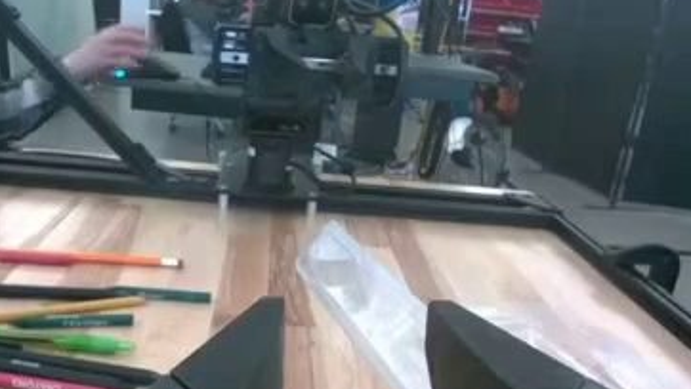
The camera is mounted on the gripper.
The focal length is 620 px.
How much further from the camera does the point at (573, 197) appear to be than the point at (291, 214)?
About 337.2 cm.
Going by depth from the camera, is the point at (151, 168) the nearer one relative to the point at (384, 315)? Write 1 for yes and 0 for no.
0
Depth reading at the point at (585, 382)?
7.5 cm, roughly.
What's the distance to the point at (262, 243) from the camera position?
Close to 65.3 cm.
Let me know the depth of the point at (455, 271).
It's about 64.6 cm away.
